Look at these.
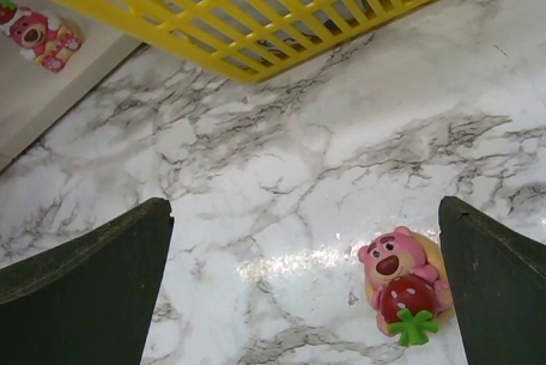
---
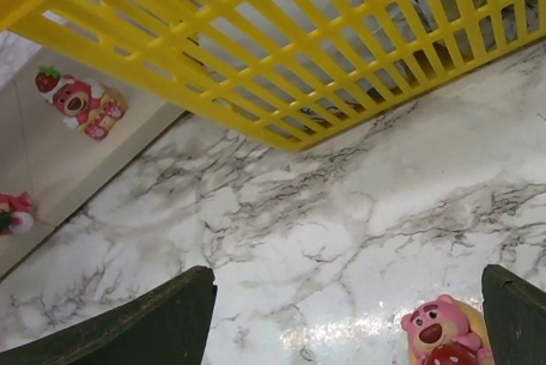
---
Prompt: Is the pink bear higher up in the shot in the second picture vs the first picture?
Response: no

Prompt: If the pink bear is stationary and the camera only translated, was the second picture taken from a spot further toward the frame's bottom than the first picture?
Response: no

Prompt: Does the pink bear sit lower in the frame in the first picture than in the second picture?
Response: no

